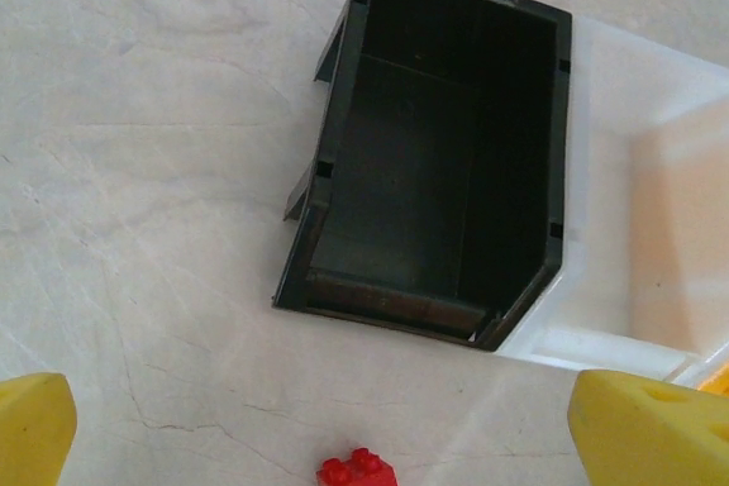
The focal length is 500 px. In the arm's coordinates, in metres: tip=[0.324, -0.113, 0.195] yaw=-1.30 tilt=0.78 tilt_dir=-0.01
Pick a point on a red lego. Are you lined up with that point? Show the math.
Red lego: pixel (358, 484)
Spot straight below the gripper: (229, 373)
Gap right in the image ≈ 0.058 m
Gap up in the image ≈ -0.049 m
Image right, in the arm's axes = (cos(yaw), sin(yaw)) = (cos(-1.30), sin(-1.30)) = (0.267, -0.964)
Image up, in the arm's axes = (-sin(yaw), cos(yaw)) = (0.964, 0.267)
Move = gap right · image right + gap up · image up = 0.058 · (0.267, -0.964) + (-0.049) · (0.964, 0.267) = (-0.032, -0.069) m
New position = tip + move = (0.324, -0.113) + (-0.032, -0.069) = (0.292, -0.182) m
Distance to move = √((-0.032)² + (-0.069)²) = 0.076 m
Lined up (within 0.02 m)? 0.076 ≥ 0.02, so no
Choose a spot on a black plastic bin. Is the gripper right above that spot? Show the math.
Black plastic bin: pixel (427, 203)
Spot straight below the gripper: (229, 373)
Gap right in the image ≈ 0.114 m
Gap up in the image ≈ 0.096 m
Image right, in the arm's axes = (cos(yaw), sin(yaw)) = (cos(-1.30), sin(-1.30)) = (0.267, -0.964)
Image up, in the arm's axes = (-sin(yaw), cos(yaw)) = (0.964, 0.267)
Move = gap right · image right + gap up · image up = 0.114 · (0.267, -0.964) + 0.096 · (0.964, 0.267) = (0.123, -0.084) m
New position = tip + move = (0.324, -0.113) + (0.123, -0.084) = (0.447, -0.197) m
Distance to move = √(0.123² + (-0.084)²) = 0.149 m
Lined up (within 0.02 m)? 0.149 ≥ 0.02, so no
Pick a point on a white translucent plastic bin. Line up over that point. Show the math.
White translucent plastic bin: pixel (634, 303)
Spot straight below the gripper: (229, 373)
Gap right in the image ≈ 0.255 m
Gap up in the image ≈ 0.038 m
Image right, in the arm's axes = (cos(yaw), sin(yaw)) = (cos(-1.30), sin(-1.30)) = (0.267, -0.964)
Image up, in the arm's axes = (-sin(yaw), cos(yaw)) = (0.964, 0.267)
Move = gap right · image right + gap up · image up = 0.255 · (0.267, -0.964) + 0.038 · (0.964, 0.267) = (0.105, -0.236) m
New position = tip + move = (0.324, -0.113) + (0.105, -0.236) = (0.429, -0.349) m
Distance to move = √(0.105² + (-0.236)²) = 0.258 m
Lined up already (within 0.02 m)? 0.258 ≥ 0.02, so no
